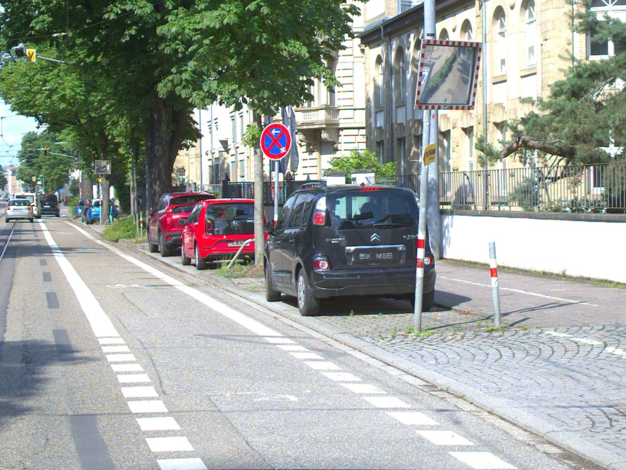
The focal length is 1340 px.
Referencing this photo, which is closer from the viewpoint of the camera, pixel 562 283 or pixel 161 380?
pixel 161 380

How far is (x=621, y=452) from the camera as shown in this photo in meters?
8.69

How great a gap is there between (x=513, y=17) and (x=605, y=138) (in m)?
12.4

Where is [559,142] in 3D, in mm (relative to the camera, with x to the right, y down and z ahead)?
(5604, -2083, 30557)

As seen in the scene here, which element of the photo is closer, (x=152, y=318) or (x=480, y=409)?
(x=480, y=409)

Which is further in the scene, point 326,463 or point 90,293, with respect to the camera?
point 90,293

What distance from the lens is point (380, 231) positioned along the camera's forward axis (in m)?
16.7

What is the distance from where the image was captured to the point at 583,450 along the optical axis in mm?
8759

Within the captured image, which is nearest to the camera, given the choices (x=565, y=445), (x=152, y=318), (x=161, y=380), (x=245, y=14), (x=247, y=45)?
(x=565, y=445)

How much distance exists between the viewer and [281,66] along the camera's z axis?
2544 cm

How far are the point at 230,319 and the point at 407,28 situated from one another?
36023 millimetres

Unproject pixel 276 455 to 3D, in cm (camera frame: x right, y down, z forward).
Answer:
(-22, 135, 828)

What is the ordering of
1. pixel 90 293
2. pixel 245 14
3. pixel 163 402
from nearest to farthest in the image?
pixel 163 402 → pixel 90 293 → pixel 245 14

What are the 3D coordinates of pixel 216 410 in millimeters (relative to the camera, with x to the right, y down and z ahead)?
(-710, 1283, 9875)

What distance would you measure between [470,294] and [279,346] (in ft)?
21.4

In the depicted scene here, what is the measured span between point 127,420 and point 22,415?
0.78m

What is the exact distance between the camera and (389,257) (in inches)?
657

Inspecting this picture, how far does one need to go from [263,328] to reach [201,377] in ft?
15.2

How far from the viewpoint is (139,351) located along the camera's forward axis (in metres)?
13.4

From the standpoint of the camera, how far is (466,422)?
386 inches

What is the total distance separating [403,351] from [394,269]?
2.92m

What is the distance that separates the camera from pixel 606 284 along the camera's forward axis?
19907 mm

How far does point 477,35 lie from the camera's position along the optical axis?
45.0 meters
